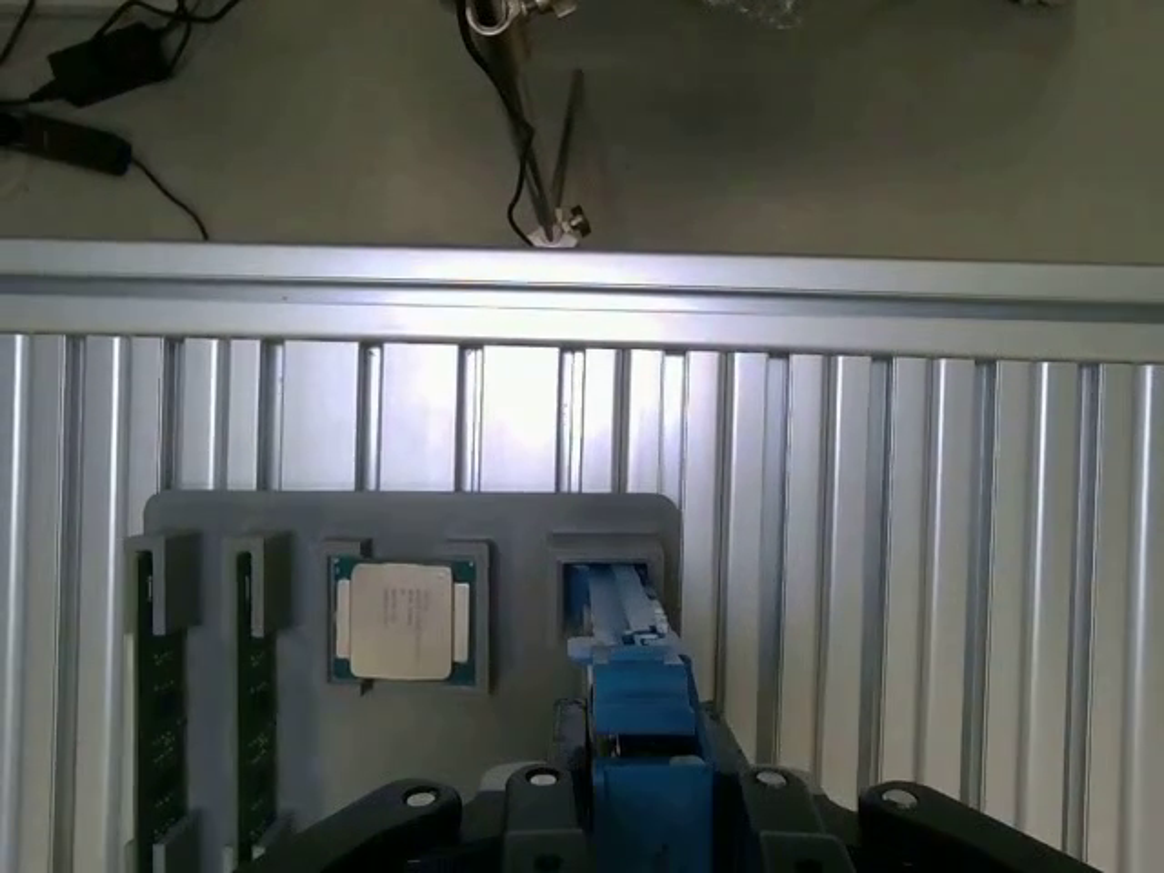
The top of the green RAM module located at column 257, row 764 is 26 mm above the table.
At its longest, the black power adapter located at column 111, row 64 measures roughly 192 mm.
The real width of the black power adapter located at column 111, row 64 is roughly 93 mm.
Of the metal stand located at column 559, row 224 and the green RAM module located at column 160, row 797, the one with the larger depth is the metal stand.
